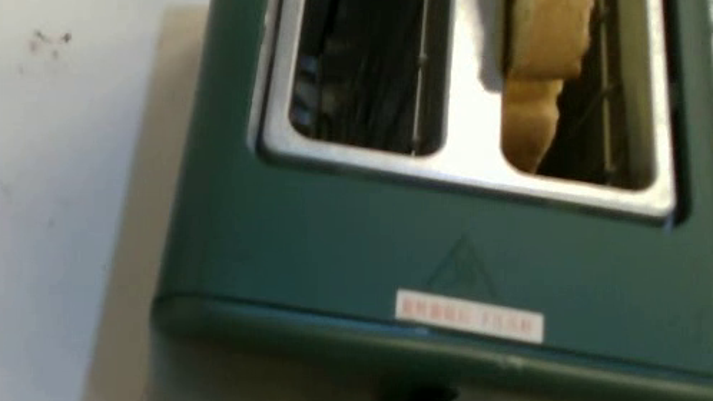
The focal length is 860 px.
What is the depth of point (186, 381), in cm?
19.4
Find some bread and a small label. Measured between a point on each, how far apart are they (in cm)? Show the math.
Bread: at (541, 49), depth ≈ 18.5 cm
Small label: at (471, 314), depth ≈ 17.2 cm
Difference in the image plane ≈ 5.9 cm
Depth difference = 18.5 - 17.2 = 1.3 cm
Straight-line distance = √(difference in the image plane² + depth difference²) = √(5.9² + 1.3²) = 6.0 cm
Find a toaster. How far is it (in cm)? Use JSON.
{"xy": [299, 251], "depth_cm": 17.4}
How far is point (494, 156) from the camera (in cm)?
18.7
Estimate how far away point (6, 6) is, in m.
0.387
